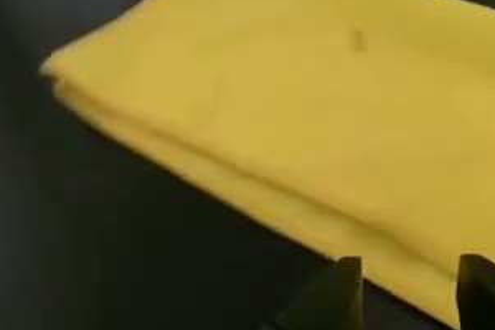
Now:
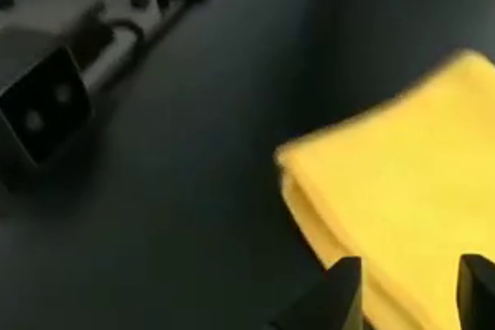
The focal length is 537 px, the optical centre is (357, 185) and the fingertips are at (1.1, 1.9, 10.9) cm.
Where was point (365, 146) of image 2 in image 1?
[128, 37]
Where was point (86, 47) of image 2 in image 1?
out of view
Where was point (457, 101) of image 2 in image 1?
out of view
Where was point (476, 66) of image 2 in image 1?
out of view
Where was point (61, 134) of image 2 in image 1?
out of view
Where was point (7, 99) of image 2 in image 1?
out of view
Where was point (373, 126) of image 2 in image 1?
[134, 20]
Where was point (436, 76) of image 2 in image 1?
out of view
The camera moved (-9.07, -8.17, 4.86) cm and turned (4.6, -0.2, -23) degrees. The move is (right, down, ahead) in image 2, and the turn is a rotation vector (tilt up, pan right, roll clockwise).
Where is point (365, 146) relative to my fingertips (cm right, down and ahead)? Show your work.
In image 1: (128, 37)
Lens distortion: small
With the camera's turn undone = (128, 37) rotated by (-4.6, 0.2, 23) degrees = (201, 7)
Parallax in x = 201 − 365 = -164 px
Pixels from centre = 201 − 357 = -156 px
Depth = (focal length × move right − pixels from centre × move ahead) / parallax = (537 × (-9.07) − (-156) × 4.86) / (-164) = (-4870.59 − (-758.16)) / (-164) = -4112.43 / (-164) = 25.1 cm
Right of the camera = (x − centre x) × depth / focal length = (365 − 357) × 25.1 / 537 = 0.4 cm
Down from the camera = (y − centre y) × depth / focal length = (146 − 185) × 25.1 / 537 = -1.8 cm
Offset = (right, down, depth) − fingertips = (0.4, -1.8, 25.1) − (1.1, 1.9, 10.9) = (-0.7, -3.7, 14.2) cm
Between the fingers? no
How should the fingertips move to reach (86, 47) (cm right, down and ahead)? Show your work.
In image 1: out of view, so can't triangulate
Estimated depth ≈ 25.0 cm
Right of the camera = (x − centre x) × depth / focal length = (86 − 357) × 25.0 / 537 = -12.6 cm
Down from the camera = (y − centre y) × depth / focal length = (47 − 185) × 25.0 / 537 = -6.4 cm
Offset = (right, down, depth) − fingertips = (-12.6, -6.4, 25.0) − (1.1, 1.9, 10.9) = (-13.7, -8.3, 14.1) cm
Between the fingers? no
